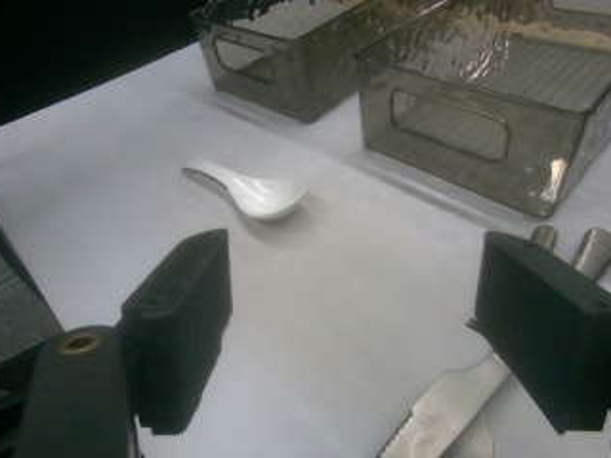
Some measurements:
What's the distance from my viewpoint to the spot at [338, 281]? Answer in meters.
0.246m

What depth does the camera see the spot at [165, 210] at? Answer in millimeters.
317mm

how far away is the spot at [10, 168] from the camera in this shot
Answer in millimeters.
391mm

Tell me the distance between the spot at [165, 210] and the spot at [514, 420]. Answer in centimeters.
26.0cm

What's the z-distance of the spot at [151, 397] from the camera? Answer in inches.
2.8in

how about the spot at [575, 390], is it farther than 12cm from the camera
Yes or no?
no

